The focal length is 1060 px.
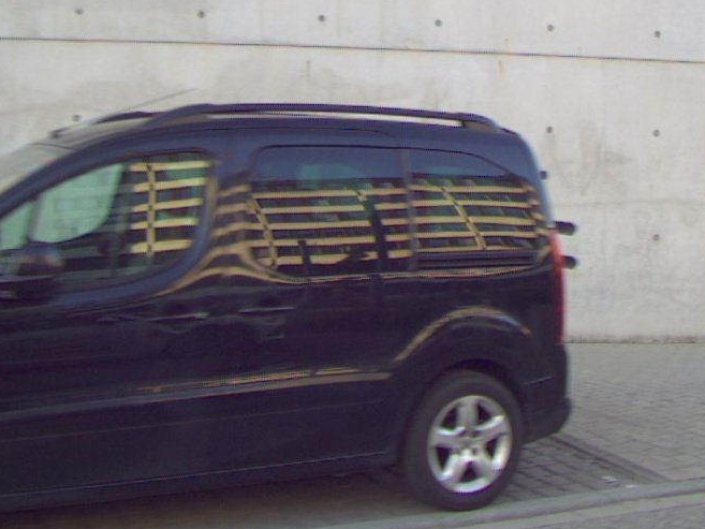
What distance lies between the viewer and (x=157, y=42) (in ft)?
33.0

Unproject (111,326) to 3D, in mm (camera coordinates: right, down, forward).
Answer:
(-977, 235, 4302)

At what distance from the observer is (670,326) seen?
11.0m

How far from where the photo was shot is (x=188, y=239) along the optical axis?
14.7ft

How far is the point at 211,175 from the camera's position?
4319 millimetres

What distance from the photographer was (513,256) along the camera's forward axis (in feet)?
16.3

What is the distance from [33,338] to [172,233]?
143 cm

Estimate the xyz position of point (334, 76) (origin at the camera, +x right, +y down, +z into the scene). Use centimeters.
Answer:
(-18, -178, 1026)

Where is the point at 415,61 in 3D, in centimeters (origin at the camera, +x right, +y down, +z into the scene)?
(62, -193, 1035)

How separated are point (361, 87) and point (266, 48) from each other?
0.99 meters

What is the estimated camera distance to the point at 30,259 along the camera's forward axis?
4092 millimetres

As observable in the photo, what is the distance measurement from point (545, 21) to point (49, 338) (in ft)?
25.0

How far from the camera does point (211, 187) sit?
14.6 ft

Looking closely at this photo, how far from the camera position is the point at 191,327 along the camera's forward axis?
4323 mm

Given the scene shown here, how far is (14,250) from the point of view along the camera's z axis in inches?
159
